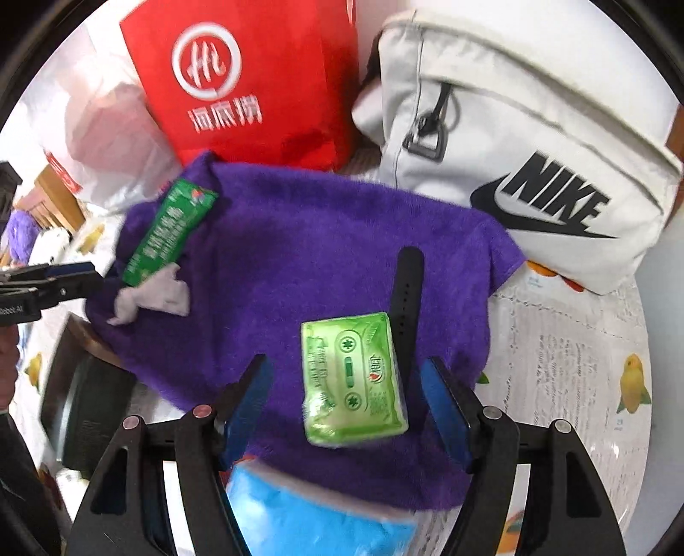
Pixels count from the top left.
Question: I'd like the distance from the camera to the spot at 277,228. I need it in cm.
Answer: 23.0 cm

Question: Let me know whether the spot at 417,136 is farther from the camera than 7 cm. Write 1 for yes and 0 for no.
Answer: 1

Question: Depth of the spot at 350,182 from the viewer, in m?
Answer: 0.209 m

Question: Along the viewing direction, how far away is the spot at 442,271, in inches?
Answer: 7.6 in

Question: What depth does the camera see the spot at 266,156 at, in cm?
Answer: 24.2 cm

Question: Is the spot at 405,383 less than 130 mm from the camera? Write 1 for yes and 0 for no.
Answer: 0

